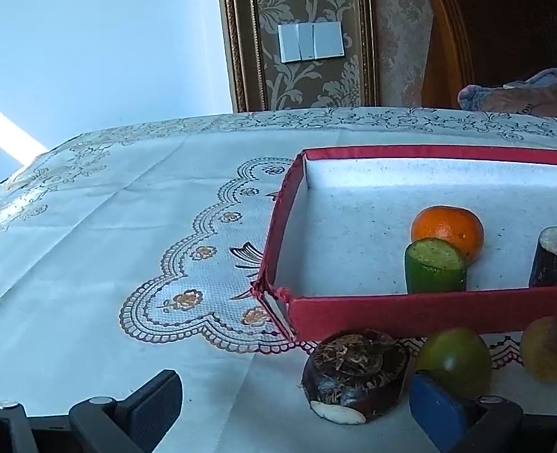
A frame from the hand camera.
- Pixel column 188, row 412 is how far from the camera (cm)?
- 16.9 centimeters.
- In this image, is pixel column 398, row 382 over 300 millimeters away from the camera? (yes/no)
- No.
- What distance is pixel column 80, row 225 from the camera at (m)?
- 0.358 meters.
